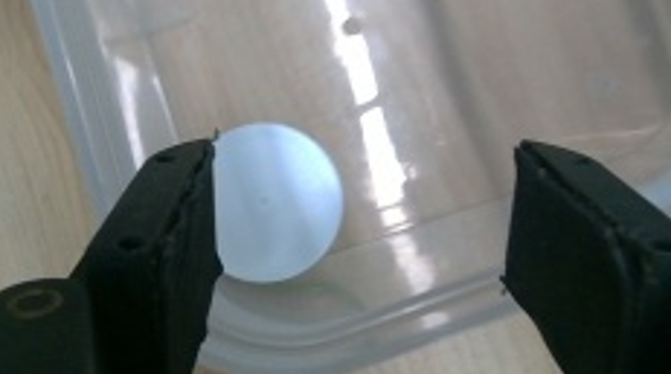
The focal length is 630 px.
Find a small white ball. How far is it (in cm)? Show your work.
Pixel: (274, 201)
Opposite edges: (277, 126), (277, 279)
Size in the image = 279 - 126 = 153 px
Physical size ≈ 5.0 cm
Depth = focal length · physical size / size in the image = 630 · 5.0 / 153 = 20.6 cm
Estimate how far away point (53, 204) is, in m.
0.208
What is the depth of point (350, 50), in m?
0.217
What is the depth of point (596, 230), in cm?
7.6
